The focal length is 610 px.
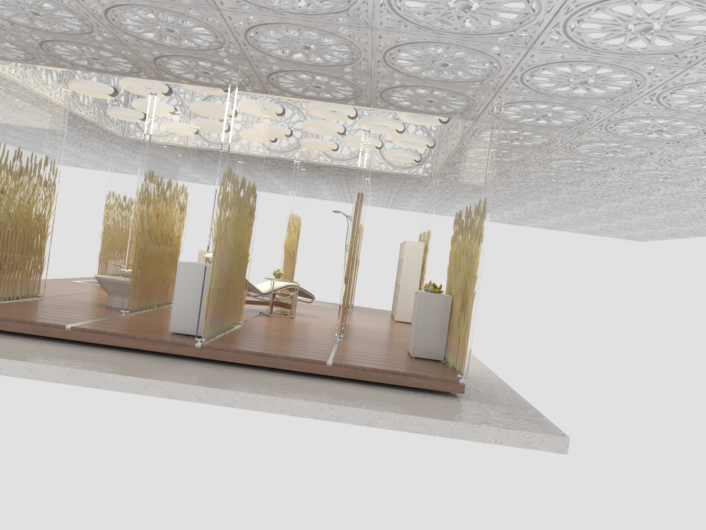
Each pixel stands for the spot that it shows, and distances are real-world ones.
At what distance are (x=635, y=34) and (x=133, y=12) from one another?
3.95 m

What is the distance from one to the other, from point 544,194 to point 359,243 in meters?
3.82

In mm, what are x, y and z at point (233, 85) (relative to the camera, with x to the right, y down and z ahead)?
(-1151, -1722, 5884)

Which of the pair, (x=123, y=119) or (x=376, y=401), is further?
(x=123, y=119)

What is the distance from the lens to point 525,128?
7.22 meters

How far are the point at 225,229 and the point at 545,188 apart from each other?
285 inches

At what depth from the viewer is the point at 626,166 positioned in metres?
8.64

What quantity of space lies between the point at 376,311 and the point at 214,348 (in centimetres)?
724

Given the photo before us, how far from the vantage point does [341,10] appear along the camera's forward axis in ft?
14.9

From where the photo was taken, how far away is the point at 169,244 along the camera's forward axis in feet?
27.1

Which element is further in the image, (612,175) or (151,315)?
(612,175)

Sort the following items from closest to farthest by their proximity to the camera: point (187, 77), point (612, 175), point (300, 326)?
point (187, 77), point (300, 326), point (612, 175)

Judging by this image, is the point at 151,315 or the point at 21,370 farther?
the point at 151,315

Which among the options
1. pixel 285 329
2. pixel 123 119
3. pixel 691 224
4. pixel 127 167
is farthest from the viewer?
pixel 691 224

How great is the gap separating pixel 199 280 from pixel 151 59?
7.95 ft

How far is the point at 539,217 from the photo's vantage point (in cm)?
1634

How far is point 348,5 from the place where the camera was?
174 inches

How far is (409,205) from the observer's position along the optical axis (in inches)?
690

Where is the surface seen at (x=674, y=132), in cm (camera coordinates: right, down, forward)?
(346, -142, 658)

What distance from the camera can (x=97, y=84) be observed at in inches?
358

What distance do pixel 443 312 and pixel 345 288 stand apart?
1.47 meters

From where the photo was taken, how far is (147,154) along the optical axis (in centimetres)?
724

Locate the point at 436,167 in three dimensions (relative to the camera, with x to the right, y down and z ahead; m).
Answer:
(1.57, -1.83, 11.48)
